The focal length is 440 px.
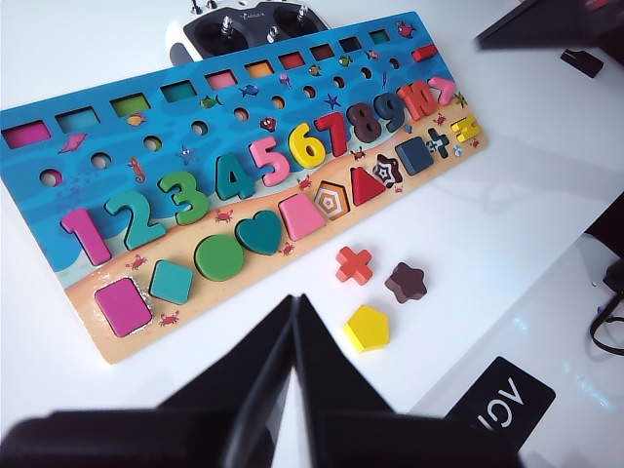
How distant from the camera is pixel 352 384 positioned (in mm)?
74

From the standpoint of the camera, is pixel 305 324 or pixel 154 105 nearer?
pixel 305 324

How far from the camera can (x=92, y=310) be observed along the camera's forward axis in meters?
0.279

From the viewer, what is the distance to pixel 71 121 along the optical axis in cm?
30.5

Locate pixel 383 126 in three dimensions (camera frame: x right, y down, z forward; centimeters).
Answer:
(6.2, -10.6, 43.2)

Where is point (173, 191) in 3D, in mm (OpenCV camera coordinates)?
(-107, -32, 321)

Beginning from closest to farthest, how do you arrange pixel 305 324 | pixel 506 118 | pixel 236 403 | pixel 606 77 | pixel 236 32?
pixel 236 403, pixel 305 324, pixel 236 32, pixel 506 118, pixel 606 77

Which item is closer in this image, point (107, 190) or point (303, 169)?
point (107, 190)

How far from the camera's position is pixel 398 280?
0.361m

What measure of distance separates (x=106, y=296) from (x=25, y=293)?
0.053 m

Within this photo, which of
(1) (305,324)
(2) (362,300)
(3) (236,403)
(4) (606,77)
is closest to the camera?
(3) (236,403)

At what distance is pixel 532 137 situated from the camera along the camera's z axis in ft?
1.808

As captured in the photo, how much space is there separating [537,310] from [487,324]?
108 mm

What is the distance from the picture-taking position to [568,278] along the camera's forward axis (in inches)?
19.37

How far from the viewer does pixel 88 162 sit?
301mm

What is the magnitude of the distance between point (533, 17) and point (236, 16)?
0.887ft

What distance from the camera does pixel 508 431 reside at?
0.373 m

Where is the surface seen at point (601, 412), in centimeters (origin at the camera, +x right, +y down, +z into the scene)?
(26.3, 16.7, 41.5)

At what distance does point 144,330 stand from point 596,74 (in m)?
0.754

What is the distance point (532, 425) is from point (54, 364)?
37.2 cm

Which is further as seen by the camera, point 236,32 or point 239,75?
point 236,32

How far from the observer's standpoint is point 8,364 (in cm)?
26.2

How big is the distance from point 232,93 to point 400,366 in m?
0.255
